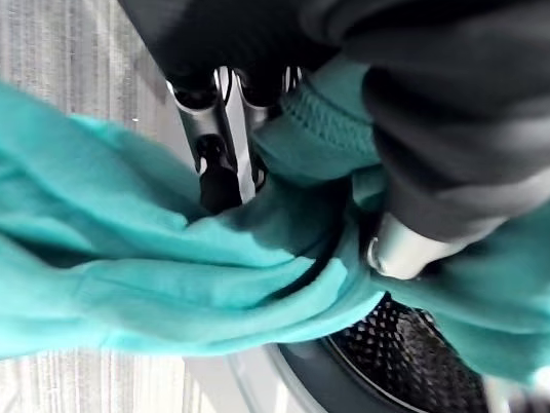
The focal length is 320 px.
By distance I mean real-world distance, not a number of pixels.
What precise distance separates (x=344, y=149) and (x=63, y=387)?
2.057 feet

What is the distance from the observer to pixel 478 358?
0.278ft

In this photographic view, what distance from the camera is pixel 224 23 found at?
0.240ft

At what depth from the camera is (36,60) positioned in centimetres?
43.1

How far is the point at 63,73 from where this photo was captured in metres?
0.45

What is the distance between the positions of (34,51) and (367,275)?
1.682 ft

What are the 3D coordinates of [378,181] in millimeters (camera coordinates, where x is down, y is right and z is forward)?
(-6, 26, 81)

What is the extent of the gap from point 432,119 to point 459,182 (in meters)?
0.01

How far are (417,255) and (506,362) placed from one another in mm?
37

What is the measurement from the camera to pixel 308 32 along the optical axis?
0.220ft

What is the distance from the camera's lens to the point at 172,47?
8.2 cm

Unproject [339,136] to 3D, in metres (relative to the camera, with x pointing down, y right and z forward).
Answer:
(-0.018, 0.017, 0.083)

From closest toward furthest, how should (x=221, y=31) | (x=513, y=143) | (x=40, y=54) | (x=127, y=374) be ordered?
(x=513, y=143), (x=221, y=31), (x=40, y=54), (x=127, y=374)

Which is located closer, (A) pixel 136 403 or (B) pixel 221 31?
(B) pixel 221 31

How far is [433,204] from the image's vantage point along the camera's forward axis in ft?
0.23

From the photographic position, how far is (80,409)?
53.1 centimetres

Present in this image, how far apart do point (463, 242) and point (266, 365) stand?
26.2 centimetres

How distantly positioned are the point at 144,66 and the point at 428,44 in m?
0.52

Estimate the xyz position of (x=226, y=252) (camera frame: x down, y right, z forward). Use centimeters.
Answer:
(1.3, -1.4, 9.3)

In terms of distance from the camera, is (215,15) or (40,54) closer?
(215,15)

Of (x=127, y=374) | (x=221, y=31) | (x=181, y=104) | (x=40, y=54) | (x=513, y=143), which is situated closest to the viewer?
(x=513, y=143)

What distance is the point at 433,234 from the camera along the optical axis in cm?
7.5

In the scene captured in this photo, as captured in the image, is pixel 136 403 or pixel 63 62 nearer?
pixel 63 62
